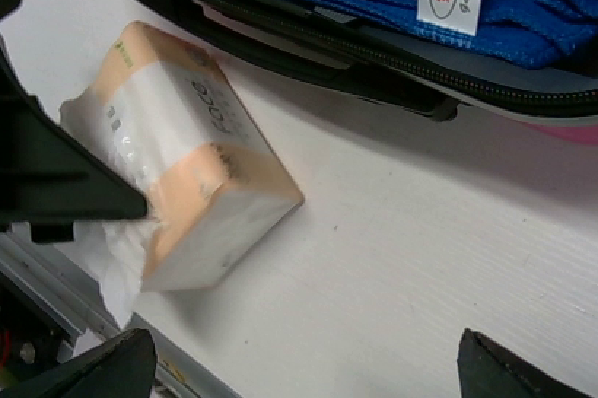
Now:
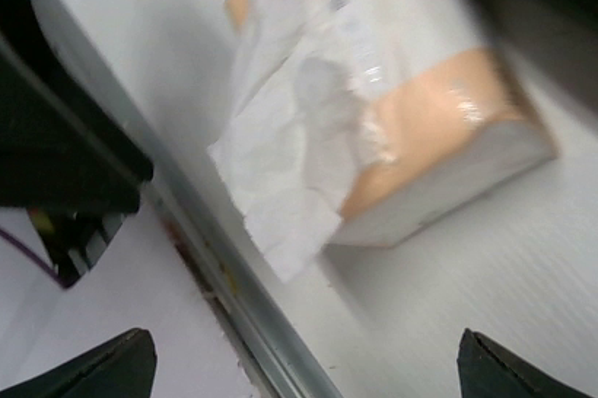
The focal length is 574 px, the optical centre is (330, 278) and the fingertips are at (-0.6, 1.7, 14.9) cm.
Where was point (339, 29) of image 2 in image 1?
[117, 145]
